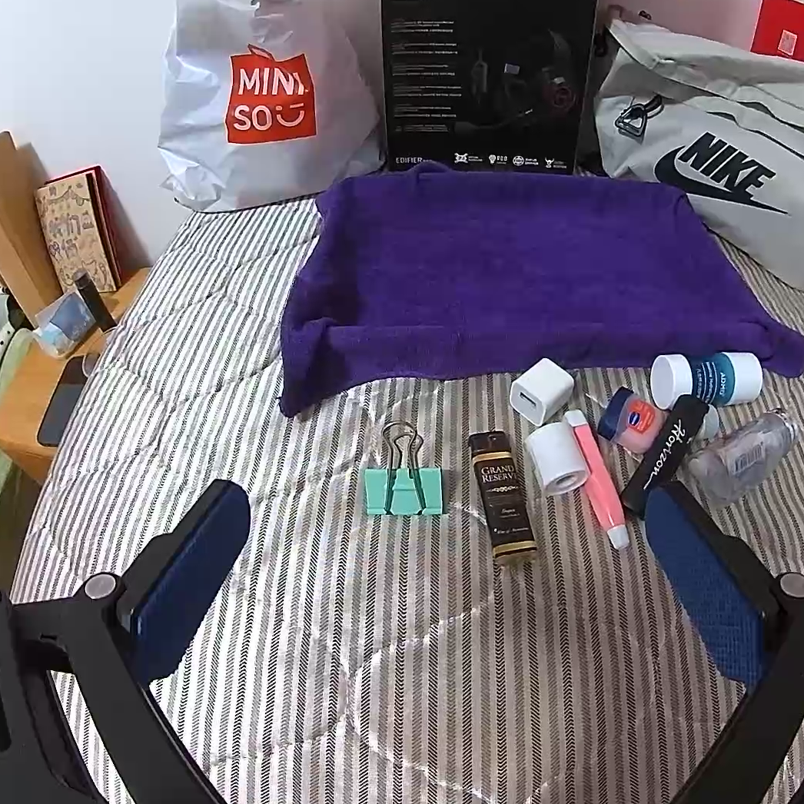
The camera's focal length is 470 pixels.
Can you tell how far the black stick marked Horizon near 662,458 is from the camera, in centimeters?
24.1 cm
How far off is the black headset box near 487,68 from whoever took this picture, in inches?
15.9 in
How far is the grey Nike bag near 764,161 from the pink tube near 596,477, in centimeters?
33.5 cm
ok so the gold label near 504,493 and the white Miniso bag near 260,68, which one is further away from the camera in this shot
The white Miniso bag
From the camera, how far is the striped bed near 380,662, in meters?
0.187 m
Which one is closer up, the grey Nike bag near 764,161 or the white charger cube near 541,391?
The white charger cube
